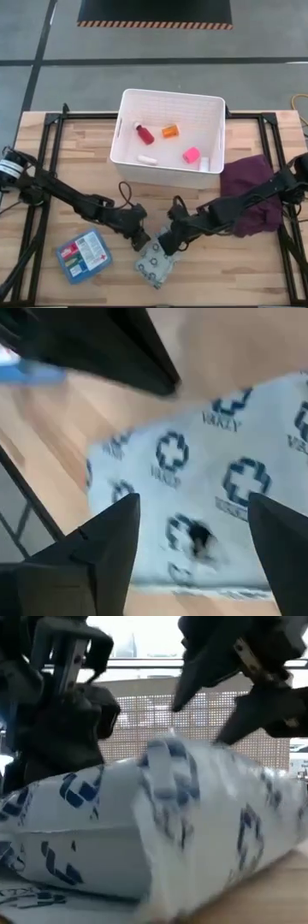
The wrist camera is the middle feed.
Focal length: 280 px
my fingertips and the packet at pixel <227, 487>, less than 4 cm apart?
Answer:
nope
